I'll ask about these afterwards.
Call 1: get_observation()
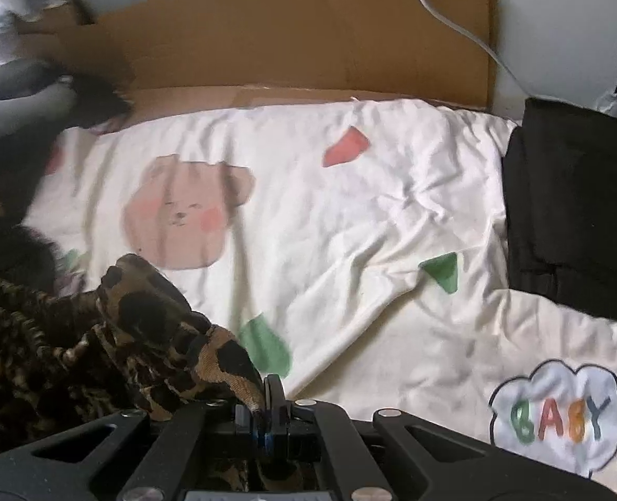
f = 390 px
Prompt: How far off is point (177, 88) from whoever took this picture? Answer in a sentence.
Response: In this image, the depth of point (177, 88) is roughly 75.2 cm.

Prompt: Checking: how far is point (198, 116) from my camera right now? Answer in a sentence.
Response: Relative to the camera, point (198, 116) sits at a depth of 64.0 cm.

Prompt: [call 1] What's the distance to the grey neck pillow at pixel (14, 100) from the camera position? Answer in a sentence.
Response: The z-distance from the camera to the grey neck pillow at pixel (14, 100) is 58.4 cm.

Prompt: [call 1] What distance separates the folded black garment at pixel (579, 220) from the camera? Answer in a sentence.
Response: The camera's distance to the folded black garment at pixel (579, 220) comes out to 35.7 cm.

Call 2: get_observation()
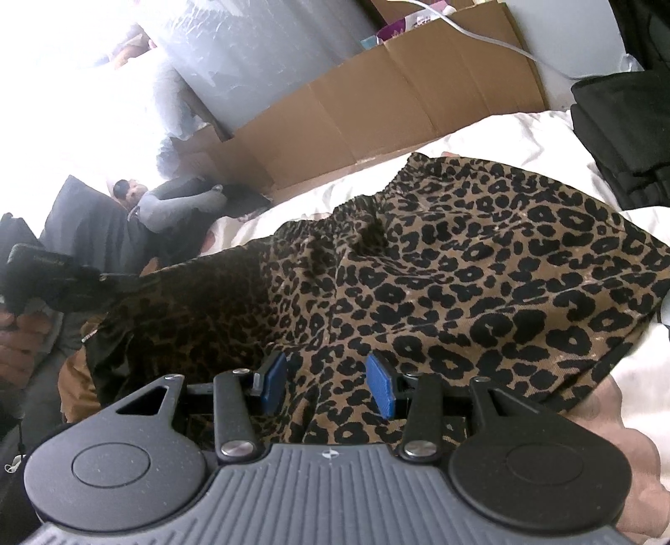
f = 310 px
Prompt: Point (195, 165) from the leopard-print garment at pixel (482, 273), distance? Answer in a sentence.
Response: The Euclidean distance from point (195, 165) to the leopard-print garment at pixel (482, 273) measures 92.9 cm.

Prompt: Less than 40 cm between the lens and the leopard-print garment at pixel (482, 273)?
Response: yes

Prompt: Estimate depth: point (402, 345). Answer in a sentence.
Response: The scene depth at point (402, 345) is 24.6 cm.

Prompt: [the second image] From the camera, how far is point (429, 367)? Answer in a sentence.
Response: Point (429, 367) appears at a camera distance of 23.4 cm.

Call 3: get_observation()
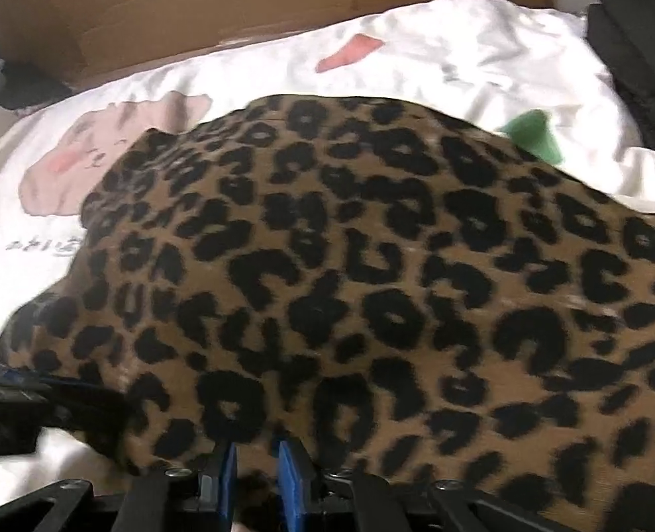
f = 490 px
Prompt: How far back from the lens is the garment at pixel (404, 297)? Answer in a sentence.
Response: The distance from the camera to the garment at pixel (404, 297) is 17.7 cm.

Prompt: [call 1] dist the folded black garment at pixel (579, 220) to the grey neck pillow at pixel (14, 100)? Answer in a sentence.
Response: The Euclidean distance from the folded black garment at pixel (579, 220) to the grey neck pillow at pixel (14, 100) measures 96.4 cm.

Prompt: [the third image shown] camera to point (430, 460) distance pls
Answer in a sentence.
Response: Point (430, 460) sits 14.0 cm from the camera.

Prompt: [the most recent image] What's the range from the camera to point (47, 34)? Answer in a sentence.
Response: Along the camera's viewing axis, point (47, 34) is 71.7 cm out.

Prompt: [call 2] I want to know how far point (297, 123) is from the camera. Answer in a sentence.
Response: Point (297, 123) sits 67.3 cm from the camera.

